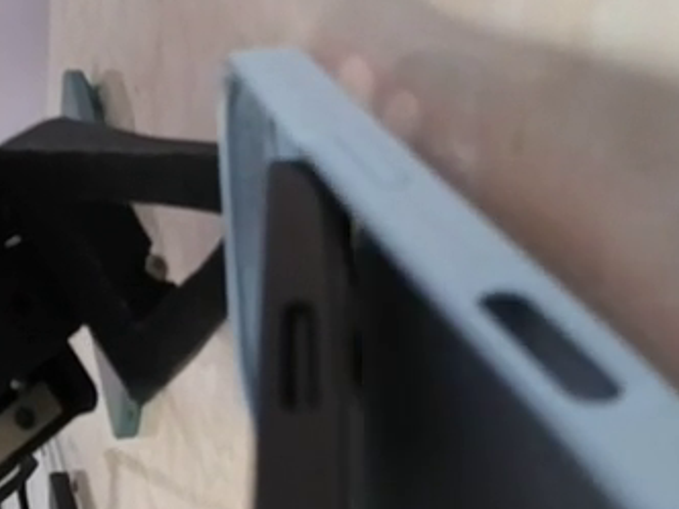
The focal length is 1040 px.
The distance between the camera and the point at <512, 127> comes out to 125 millimeters.
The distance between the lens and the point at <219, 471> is 262 millimeters.
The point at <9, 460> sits 227 millimeters from the camera.
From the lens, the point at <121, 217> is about 232 millimeters away.
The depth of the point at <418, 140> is 149 millimeters.
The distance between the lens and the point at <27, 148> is 213 millimeters.
